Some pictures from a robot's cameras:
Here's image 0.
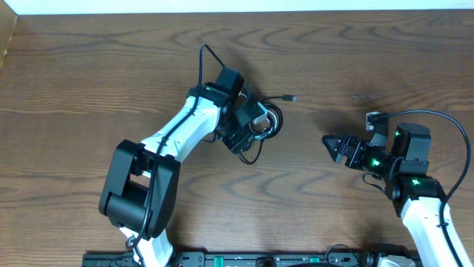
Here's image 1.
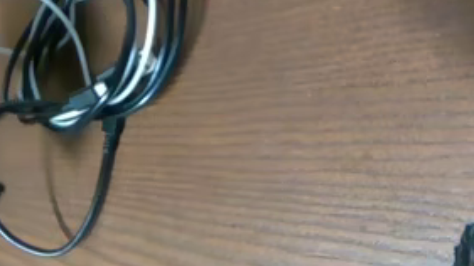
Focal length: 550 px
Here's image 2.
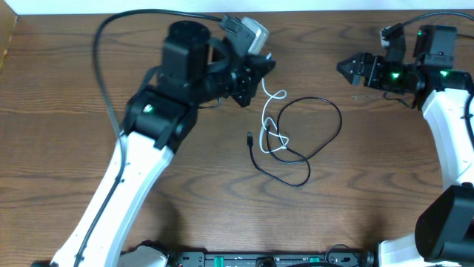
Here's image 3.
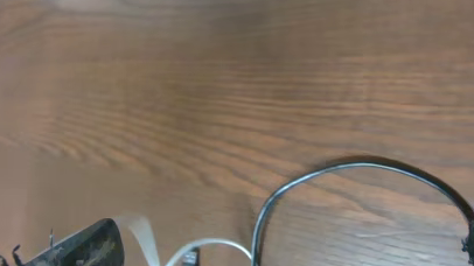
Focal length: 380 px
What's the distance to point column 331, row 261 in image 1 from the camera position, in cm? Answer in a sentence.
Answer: Point column 331, row 261 in image 1 sits 21.2 cm from the camera.
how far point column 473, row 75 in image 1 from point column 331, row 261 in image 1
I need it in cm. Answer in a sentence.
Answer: A string stretched from point column 473, row 75 in image 1 to point column 331, row 261 in image 1 would measure 8.5 cm.
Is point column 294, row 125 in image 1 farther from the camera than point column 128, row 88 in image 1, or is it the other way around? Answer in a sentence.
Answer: Between point column 294, row 125 in image 1 and point column 128, row 88 in image 1, the more distant from the lens is point column 128, row 88 in image 1.
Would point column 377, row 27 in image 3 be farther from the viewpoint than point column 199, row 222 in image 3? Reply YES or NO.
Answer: NO
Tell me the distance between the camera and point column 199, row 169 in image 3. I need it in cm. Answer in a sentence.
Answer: The range from the camera to point column 199, row 169 in image 3 is 40.5 cm.
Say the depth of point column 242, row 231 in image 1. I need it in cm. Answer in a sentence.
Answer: Point column 242, row 231 in image 1 has a depth from the camera of 23.9 cm.
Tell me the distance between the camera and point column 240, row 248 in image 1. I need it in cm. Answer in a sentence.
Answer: From where the picture was taken, point column 240, row 248 in image 1 is about 23.8 cm away.
